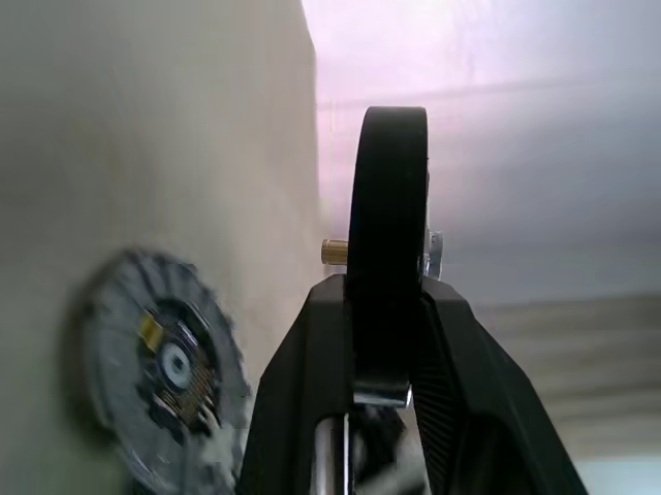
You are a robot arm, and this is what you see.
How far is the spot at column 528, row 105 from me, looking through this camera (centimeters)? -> ~86.9 cm
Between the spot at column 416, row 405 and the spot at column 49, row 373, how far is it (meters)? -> ~0.095 m
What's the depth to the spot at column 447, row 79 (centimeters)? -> ~84.9 cm
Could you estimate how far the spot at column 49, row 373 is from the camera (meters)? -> ~0.107 m
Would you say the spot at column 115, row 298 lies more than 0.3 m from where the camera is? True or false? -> false
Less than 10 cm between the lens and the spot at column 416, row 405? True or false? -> true
